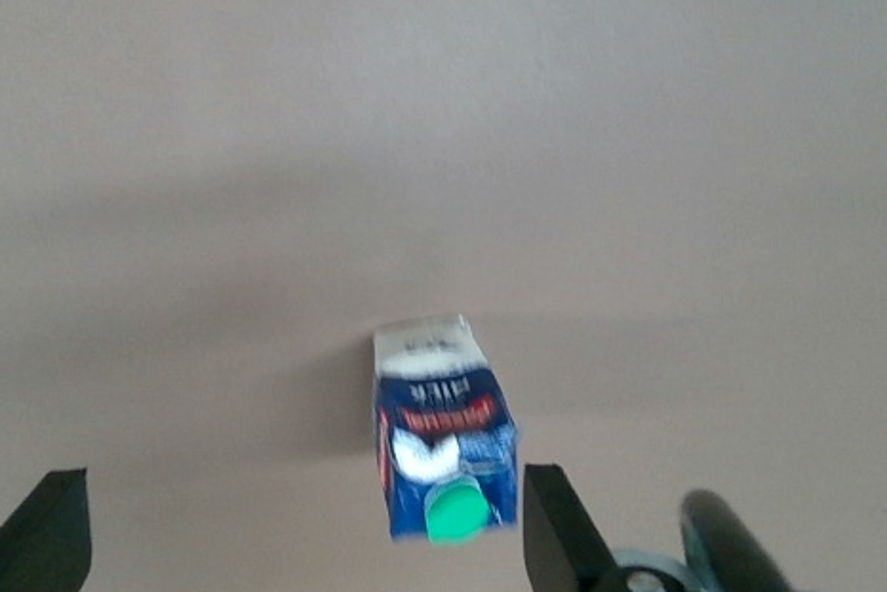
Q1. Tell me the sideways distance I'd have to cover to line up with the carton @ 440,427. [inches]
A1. 2.3 inches right.

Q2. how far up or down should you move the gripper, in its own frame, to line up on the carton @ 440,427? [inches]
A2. 3.2 inches down.

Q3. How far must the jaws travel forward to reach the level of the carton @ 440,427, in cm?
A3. 21.8 centimeters.

